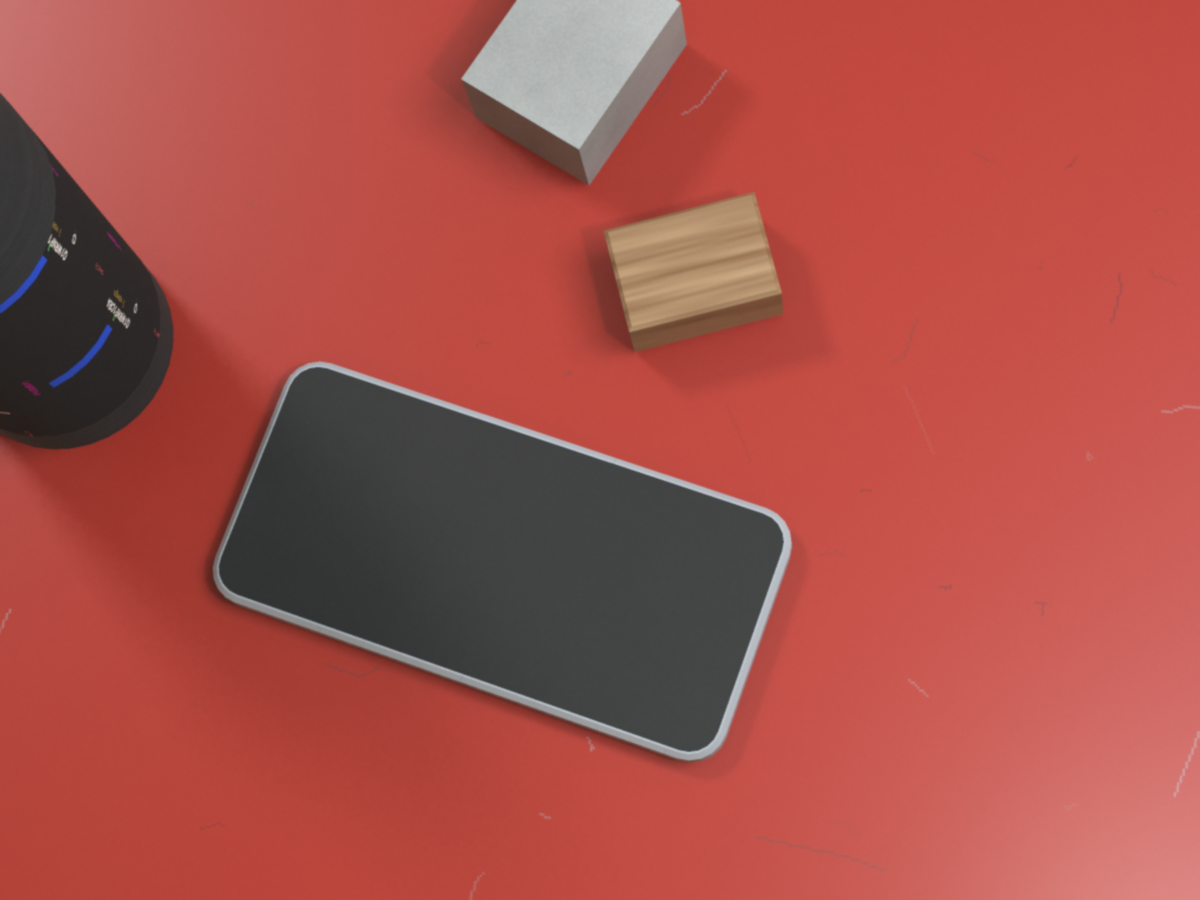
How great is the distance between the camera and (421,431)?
2.347 ft

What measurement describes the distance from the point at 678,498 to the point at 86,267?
171 mm

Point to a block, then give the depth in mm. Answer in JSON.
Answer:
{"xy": [574, 75], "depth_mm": 716}

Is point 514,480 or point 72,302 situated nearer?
point 72,302

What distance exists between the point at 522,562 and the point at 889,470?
10.5 centimetres

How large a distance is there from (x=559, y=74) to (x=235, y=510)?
0.152 m

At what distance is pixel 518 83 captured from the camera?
28.21 inches

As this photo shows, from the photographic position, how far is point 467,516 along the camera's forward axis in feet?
2.323

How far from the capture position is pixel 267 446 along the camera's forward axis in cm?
71.9

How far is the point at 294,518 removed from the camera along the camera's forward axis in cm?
71.3

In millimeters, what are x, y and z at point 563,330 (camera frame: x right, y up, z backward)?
(-10, 34, -728)

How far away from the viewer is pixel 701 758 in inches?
27.05

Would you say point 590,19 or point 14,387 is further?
point 590,19

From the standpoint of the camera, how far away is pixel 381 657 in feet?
2.325

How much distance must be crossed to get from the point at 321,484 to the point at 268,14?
5.83 inches

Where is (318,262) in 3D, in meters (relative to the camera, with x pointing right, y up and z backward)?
(-0.081, 0.054, -0.740)

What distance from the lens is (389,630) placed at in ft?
2.303
